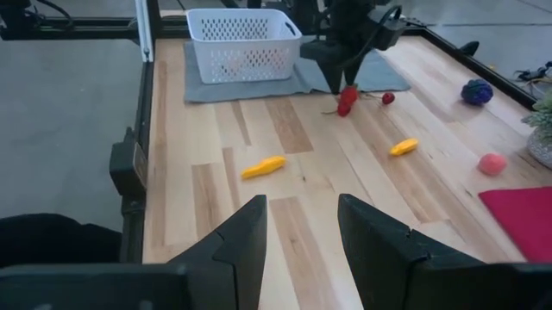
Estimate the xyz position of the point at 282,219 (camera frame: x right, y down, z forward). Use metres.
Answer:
(0.006, 0.073, 0.327)

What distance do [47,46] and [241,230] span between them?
2800 millimetres

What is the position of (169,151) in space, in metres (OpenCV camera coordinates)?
(-0.148, -0.006, 0.383)

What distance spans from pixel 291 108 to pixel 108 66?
203.3 cm

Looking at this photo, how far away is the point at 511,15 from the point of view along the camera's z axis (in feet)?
13.447

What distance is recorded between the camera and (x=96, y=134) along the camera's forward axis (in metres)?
1.504

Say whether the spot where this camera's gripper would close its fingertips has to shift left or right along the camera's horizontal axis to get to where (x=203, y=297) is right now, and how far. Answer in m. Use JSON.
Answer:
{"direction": "left", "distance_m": 0.021}

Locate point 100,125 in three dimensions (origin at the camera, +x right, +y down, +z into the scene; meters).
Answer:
(-0.994, -0.177, 1.556)

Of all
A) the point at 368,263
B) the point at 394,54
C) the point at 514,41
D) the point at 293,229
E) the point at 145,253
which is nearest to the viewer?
the point at 368,263

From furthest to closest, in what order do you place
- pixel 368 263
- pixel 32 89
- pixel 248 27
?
1. pixel 32 89
2. pixel 248 27
3. pixel 368 263

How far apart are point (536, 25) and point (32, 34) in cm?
548.1

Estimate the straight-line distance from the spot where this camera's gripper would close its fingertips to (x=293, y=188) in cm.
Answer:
25.4

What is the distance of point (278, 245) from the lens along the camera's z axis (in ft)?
0.995

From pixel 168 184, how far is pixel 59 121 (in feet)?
5.354

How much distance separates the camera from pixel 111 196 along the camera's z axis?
4.082 feet

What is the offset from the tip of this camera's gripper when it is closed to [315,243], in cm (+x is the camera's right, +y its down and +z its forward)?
(3.2, 7.8, 20.0)

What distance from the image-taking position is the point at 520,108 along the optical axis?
0.569 m

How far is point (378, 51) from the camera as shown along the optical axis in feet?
2.273

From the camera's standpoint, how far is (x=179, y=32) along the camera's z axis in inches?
24.70

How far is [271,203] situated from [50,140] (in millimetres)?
1615

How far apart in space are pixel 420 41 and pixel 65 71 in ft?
7.174

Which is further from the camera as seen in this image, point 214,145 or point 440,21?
point 440,21

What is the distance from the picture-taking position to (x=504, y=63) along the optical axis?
2.894 m

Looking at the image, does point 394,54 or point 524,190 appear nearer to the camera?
point 524,190

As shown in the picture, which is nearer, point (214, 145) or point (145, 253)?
point (145, 253)

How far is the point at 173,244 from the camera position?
29.1cm

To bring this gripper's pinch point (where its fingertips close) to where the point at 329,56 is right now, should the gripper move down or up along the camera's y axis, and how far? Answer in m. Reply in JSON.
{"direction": "up", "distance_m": 0.164}
